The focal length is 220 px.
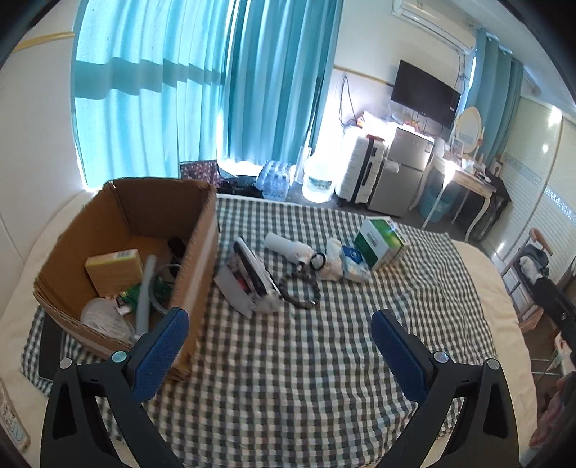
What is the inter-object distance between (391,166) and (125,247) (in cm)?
172.7

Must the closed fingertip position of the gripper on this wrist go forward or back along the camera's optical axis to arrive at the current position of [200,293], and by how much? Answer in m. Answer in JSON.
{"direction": "forward", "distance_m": 0.144}

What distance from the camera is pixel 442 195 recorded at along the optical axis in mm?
1639

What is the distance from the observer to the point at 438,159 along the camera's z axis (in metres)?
1.519

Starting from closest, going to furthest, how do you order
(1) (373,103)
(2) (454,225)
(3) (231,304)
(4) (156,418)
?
(4) (156,418) → (3) (231,304) → (1) (373,103) → (2) (454,225)

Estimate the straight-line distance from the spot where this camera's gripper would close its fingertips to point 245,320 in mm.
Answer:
223

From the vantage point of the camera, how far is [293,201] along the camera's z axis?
5.769 feet

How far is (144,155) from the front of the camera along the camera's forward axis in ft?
2.853

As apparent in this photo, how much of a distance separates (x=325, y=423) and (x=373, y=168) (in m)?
1.689

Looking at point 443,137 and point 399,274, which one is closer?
point 399,274

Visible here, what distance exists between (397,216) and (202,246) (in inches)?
76.62

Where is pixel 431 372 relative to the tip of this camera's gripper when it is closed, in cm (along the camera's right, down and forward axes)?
(5.4, 1.0, -7.5)

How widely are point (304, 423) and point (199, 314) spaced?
0.685 feet

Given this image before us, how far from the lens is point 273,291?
30.9cm

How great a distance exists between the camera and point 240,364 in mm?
282

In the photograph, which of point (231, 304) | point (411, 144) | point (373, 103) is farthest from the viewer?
point (373, 103)

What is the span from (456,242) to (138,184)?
874 mm

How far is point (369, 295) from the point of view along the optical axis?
39.5cm

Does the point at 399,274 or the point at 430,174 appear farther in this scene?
the point at 430,174

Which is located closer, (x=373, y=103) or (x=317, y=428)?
(x=317, y=428)

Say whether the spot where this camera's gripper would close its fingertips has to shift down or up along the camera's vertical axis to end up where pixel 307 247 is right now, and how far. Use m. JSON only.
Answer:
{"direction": "up", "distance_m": 0.033}

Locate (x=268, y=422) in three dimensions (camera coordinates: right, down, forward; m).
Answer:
(-0.015, 0.229, 0.222)

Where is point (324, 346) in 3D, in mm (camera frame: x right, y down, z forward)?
(69, 156, 317)

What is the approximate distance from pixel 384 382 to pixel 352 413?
77 millimetres

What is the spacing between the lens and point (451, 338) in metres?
0.327

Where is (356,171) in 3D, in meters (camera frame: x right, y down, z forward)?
(0.594, -0.577, 1.573)

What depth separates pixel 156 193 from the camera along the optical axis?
338mm
